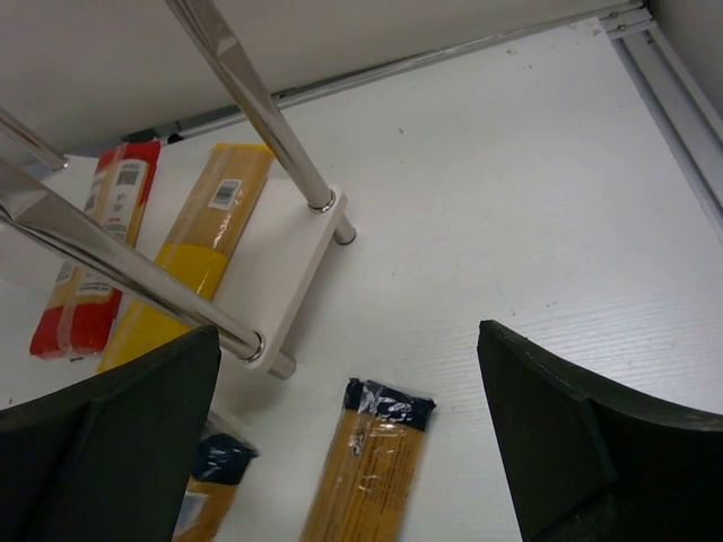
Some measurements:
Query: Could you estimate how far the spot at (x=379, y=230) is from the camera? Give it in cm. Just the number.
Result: 48.8
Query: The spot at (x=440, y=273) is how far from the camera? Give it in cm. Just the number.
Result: 43.7
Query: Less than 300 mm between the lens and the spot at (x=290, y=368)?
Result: no
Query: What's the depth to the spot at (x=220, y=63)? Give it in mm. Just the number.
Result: 298
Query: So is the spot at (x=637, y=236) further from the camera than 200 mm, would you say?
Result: yes
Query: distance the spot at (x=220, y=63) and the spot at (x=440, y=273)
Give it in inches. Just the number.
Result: 10.3
